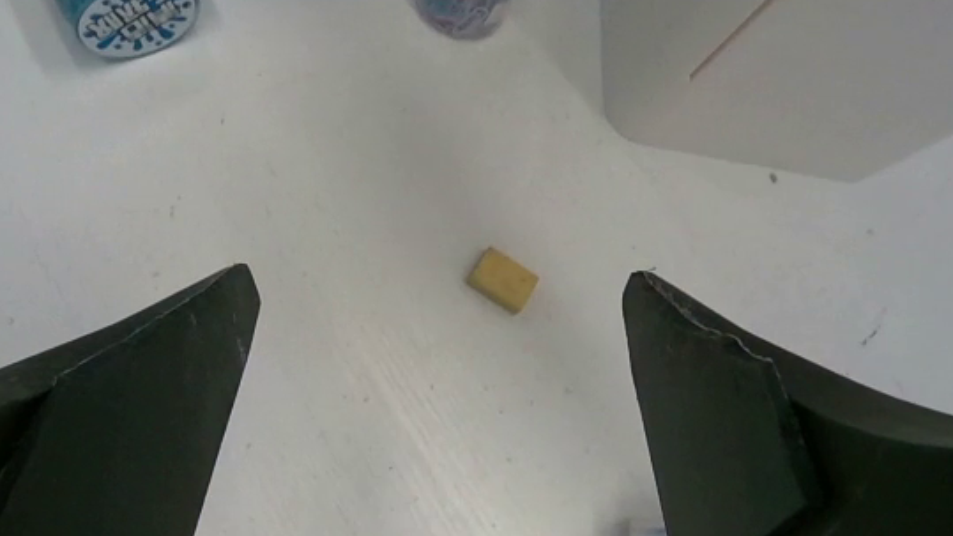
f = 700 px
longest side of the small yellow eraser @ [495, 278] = 3.3cm.
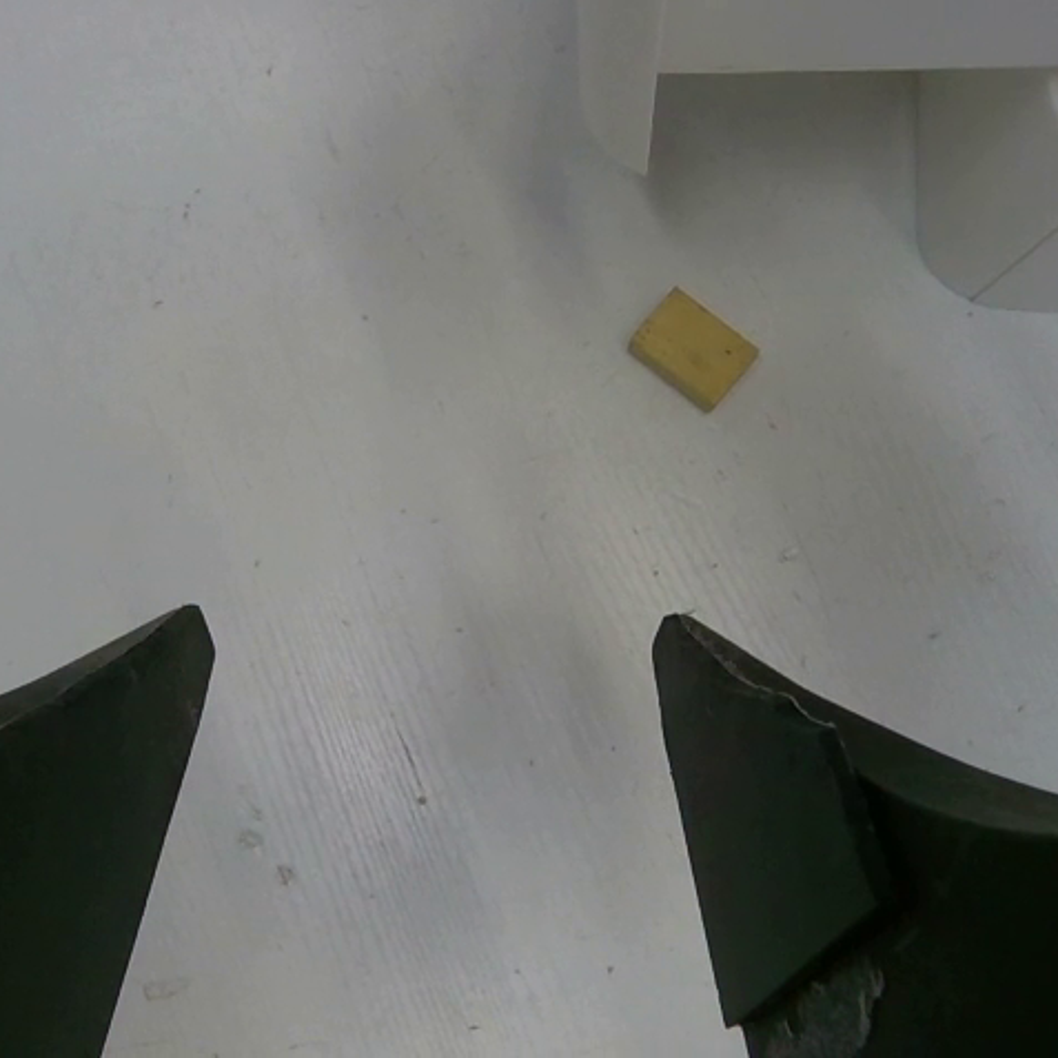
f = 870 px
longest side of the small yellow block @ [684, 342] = 3.2cm.
